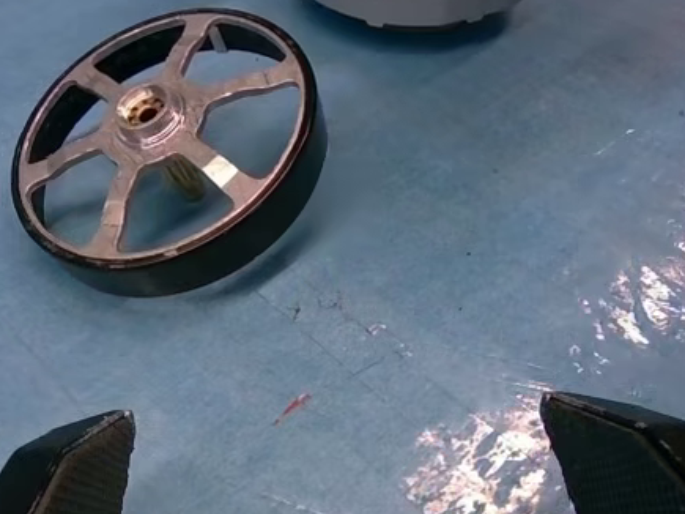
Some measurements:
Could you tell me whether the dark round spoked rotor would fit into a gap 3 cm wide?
no

